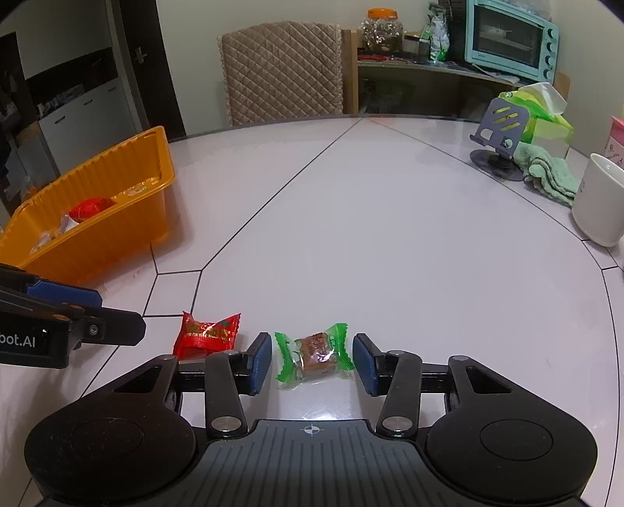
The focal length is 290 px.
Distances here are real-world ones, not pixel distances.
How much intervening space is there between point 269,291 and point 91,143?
8.731 ft

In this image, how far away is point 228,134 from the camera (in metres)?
0.452

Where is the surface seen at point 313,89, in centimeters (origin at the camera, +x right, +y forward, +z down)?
(0.6, 89.8, -63.8)

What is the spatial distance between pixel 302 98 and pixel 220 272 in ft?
3.048

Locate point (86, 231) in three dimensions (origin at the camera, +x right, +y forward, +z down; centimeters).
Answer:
(-19.6, 19.6, -3.2)

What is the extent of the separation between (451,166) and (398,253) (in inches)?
7.43

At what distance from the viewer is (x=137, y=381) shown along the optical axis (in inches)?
2.79

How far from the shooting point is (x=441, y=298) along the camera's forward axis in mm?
197

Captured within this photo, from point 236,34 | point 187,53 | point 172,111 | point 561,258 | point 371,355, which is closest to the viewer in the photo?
point 371,355

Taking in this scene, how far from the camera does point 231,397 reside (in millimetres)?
68

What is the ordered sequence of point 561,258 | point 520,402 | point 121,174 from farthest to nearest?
point 121,174, point 561,258, point 520,402

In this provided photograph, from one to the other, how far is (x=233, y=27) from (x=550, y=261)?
1.317 m

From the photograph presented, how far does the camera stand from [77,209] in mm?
260

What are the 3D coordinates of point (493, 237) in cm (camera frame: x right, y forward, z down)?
(17.1, 23.5, -3.0)

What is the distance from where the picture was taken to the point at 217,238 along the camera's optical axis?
0.852ft

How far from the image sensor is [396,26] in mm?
755

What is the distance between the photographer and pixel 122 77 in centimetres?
197.5

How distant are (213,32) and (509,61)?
119.2cm

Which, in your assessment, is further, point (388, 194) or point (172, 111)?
point (172, 111)

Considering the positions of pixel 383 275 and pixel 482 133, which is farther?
pixel 482 133

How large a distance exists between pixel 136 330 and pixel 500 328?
23.2 centimetres

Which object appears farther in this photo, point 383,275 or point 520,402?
point 383,275

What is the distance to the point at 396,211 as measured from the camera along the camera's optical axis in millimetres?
268
